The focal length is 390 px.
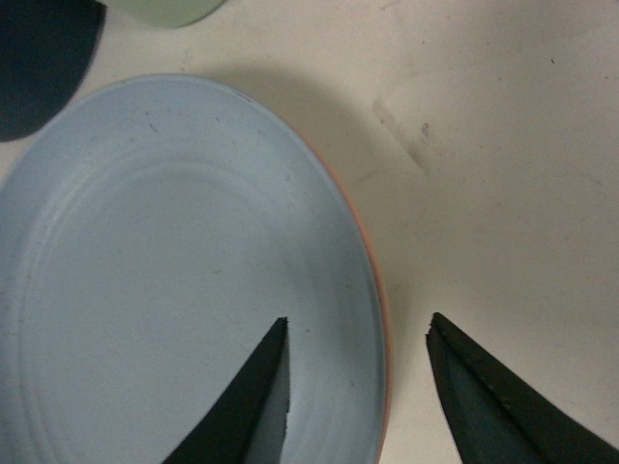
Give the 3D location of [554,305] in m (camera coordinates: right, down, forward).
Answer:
(0.088, 0.025, 0.137)

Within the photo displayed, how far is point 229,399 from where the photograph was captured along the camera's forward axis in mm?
71

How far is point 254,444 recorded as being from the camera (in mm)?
67

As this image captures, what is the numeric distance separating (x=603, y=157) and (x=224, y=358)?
16.8 cm

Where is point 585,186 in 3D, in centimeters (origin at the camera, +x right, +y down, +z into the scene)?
(9.8, -1.8, 13.6)

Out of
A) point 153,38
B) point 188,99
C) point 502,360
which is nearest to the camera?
point 502,360

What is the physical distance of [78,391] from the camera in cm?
20.0

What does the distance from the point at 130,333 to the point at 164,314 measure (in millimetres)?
24

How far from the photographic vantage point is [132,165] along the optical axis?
0.20 m

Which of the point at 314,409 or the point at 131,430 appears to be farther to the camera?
the point at 131,430

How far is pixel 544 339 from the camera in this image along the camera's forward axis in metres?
0.14

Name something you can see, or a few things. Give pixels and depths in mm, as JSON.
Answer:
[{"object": "blue plate", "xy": [174, 271], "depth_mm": 188}]

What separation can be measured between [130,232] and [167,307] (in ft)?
0.16

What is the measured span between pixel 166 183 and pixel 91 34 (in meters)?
0.14

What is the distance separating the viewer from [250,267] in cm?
17.3

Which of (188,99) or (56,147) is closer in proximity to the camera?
(188,99)

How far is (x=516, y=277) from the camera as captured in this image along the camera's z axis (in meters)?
0.14

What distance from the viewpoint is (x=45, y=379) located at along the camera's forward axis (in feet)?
0.68
